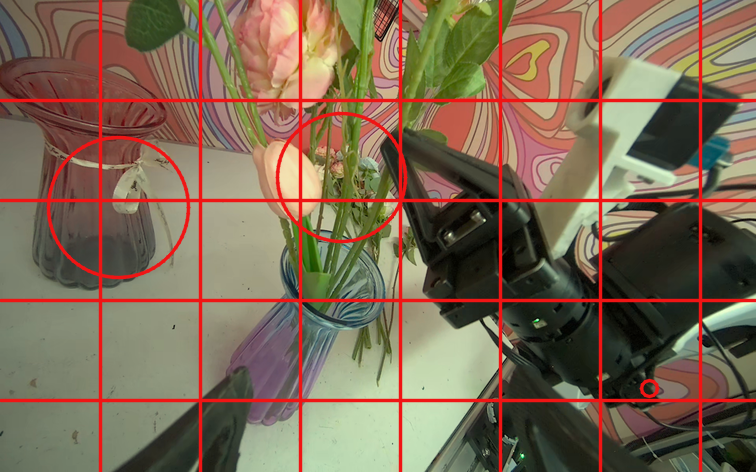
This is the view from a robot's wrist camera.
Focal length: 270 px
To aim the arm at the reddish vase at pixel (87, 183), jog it 11 inches to the left and 1 inch up.
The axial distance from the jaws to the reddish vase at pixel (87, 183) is 7 inches.
